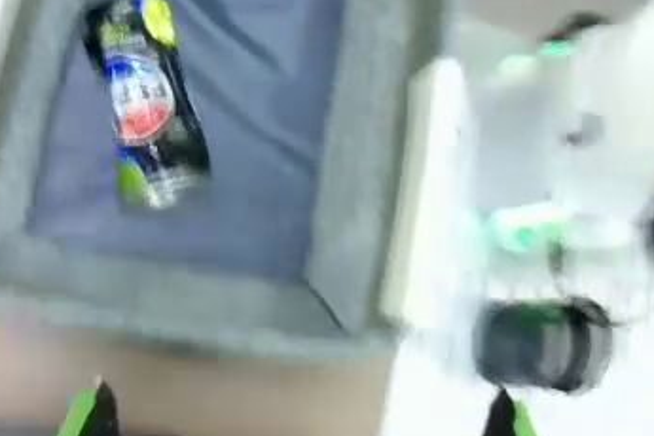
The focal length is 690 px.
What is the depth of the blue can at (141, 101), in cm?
35.9
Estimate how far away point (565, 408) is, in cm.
59.7
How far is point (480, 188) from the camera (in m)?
0.558
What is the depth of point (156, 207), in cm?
37.9
